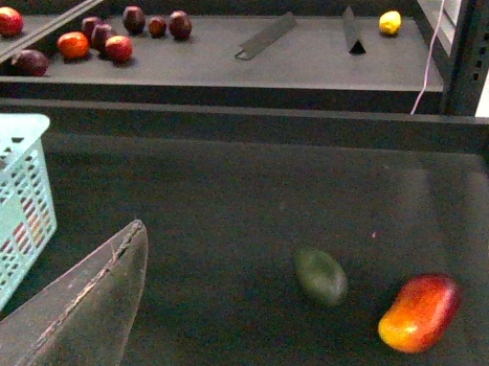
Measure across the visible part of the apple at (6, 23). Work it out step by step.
Actual size ~ 10.2 cm
Opposite edges: (6, 7), (6, 37)
Apparent size = 37 - 7 = 30 px
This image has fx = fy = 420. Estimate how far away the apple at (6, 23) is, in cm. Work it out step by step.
Depth = focal length * actual size / apparent size = 420 * 10.2 / 30 = 142.8 cm
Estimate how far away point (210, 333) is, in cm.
50.6
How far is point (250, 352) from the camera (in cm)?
48.3
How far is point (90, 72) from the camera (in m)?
1.16
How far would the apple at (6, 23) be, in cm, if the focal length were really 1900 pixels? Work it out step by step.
Depth = focal length * actual size / apparent size = 1900 * 10.2 / 30 = 646.0 cm
